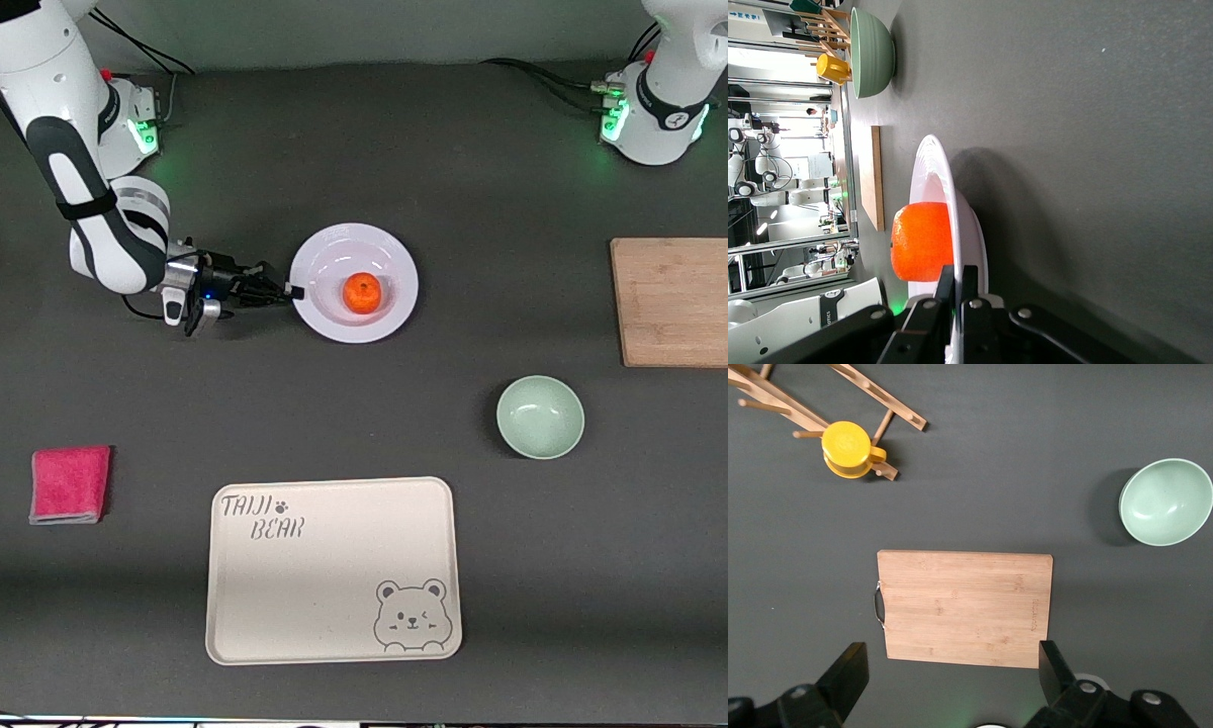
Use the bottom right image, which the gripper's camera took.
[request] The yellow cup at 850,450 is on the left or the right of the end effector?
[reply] Left.
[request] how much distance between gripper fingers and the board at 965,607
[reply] ~16.3 in.
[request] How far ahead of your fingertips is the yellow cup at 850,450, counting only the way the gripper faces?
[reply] ~10.9 in.
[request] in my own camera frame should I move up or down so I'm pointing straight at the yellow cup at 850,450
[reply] Up.
